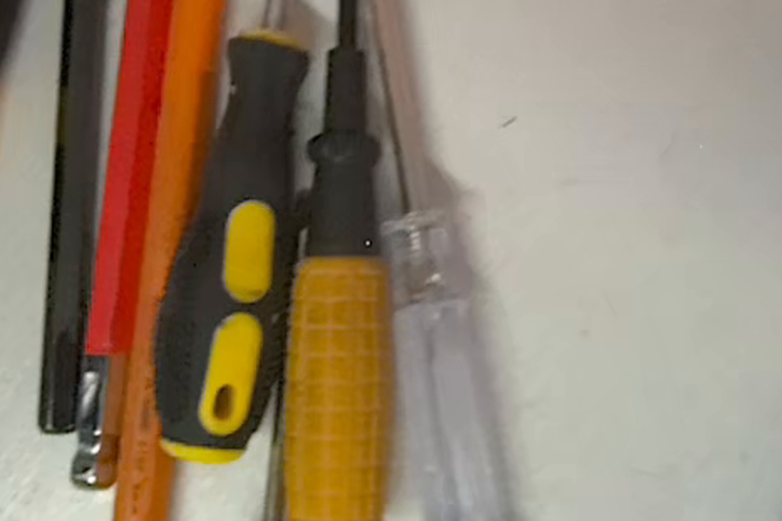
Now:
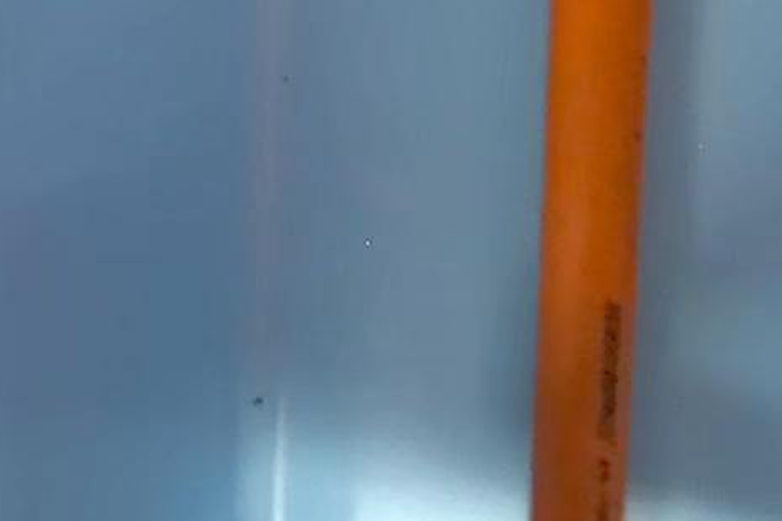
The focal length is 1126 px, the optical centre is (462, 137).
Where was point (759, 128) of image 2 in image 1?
out of view
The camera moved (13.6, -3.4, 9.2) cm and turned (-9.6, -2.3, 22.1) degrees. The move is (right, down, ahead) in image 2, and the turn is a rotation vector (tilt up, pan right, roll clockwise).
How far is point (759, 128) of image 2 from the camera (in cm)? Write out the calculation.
Same point in image 1: out of view, so can't triangulate
Depth by eye: about 12.2 cm
